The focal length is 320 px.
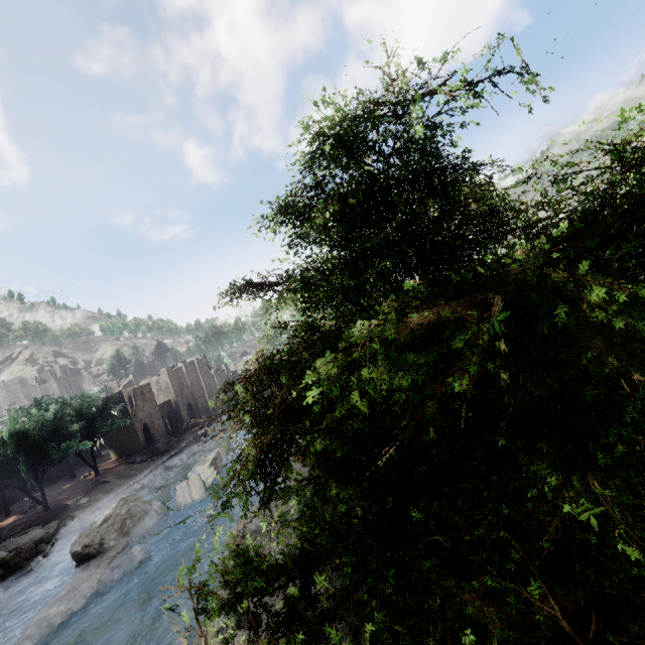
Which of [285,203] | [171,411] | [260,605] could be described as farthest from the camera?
[171,411]

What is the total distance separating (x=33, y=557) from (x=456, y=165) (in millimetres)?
41190

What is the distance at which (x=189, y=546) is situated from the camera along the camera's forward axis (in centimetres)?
2433

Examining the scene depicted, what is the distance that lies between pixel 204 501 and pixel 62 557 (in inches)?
467

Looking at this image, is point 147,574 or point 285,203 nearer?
point 285,203

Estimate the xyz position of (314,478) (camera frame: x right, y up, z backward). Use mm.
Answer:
(-165, -3393, -7027)

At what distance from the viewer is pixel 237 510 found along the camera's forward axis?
27.0 m

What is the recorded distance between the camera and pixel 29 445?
3484 cm

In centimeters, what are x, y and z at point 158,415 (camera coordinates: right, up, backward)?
(-2833, -1612, -5578)

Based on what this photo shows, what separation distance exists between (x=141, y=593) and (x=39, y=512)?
27.0 metres

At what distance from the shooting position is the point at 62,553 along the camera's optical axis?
2856 cm

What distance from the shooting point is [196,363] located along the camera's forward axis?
69750 mm

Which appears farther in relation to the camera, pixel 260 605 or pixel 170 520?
pixel 170 520

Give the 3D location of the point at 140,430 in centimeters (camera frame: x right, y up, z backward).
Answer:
(-2893, -1723, -5128)

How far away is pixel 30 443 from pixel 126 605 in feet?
81.5

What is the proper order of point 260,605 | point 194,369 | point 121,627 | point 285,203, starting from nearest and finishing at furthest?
point 260,605
point 285,203
point 121,627
point 194,369

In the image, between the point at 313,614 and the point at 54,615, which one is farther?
the point at 54,615

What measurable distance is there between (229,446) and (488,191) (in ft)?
157

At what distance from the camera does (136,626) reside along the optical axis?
18.0 metres

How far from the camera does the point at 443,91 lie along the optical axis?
2.67 m

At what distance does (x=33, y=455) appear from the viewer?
3494 centimetres

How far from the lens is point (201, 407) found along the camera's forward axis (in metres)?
66.9

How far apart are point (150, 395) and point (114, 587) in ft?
122
